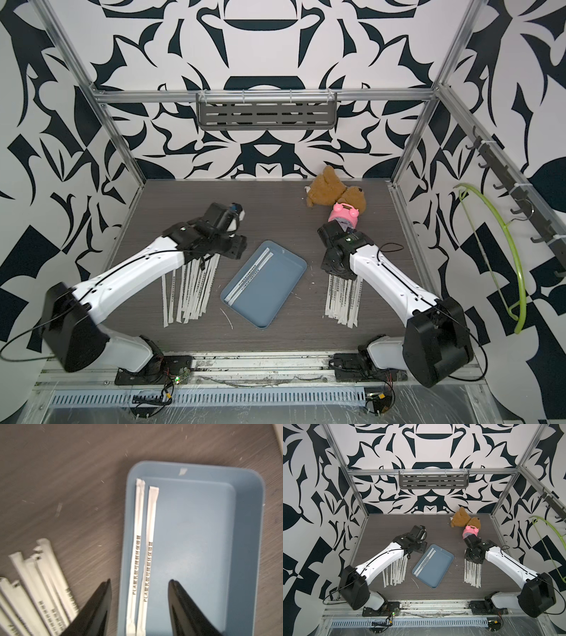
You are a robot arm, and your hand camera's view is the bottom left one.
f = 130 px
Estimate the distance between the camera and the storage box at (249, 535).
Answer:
184 mm.
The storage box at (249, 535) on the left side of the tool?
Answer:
No.
